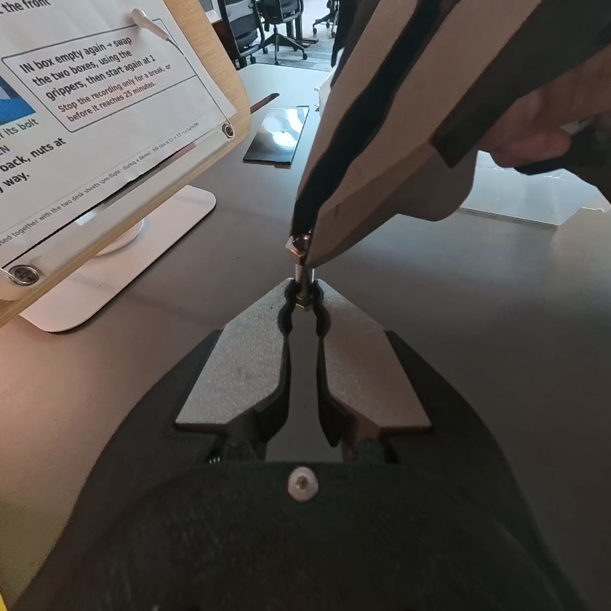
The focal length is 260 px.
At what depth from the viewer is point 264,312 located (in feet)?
0.343

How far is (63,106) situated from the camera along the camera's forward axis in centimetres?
16.4

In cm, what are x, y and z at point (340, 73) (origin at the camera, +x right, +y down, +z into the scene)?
(1.4, -9.6, 10.6)

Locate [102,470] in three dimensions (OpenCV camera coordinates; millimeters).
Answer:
(-44, 36, 56)

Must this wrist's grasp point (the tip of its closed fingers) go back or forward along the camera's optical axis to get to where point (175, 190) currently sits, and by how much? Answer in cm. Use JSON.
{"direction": "forward", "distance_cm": 5.9}

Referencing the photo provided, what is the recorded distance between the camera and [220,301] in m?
0.240

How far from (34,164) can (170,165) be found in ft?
0.250

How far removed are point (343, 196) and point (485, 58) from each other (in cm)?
4.8

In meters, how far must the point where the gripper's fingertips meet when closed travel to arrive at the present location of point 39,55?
0.212

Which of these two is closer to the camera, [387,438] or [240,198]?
[387,438]

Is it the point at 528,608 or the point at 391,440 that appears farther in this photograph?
the point at 391,440

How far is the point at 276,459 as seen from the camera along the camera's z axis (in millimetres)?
168

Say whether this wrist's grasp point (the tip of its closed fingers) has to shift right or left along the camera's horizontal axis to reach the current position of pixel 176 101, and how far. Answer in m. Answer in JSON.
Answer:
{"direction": "left", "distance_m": 0.108}

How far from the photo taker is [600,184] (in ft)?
0.450

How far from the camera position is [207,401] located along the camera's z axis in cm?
7.0

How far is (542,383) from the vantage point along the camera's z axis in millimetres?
186

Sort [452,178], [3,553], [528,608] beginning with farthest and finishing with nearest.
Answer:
[3,553], [452,178], [528,608]

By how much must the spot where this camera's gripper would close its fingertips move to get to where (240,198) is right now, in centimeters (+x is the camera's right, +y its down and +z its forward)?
(-8.4, -12.3, 17.7)

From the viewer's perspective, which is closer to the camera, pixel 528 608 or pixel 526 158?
pixel 528 608

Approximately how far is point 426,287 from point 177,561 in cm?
24.5

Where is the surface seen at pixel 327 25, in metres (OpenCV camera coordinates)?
(0.307, -3.932, 3.605)

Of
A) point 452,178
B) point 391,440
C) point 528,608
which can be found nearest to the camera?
point 528,608

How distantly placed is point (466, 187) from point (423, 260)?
0.518 feet

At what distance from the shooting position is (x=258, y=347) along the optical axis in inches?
3.44

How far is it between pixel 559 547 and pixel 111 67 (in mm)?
410

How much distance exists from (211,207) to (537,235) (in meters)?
0.366

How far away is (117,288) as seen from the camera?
9.80 inches
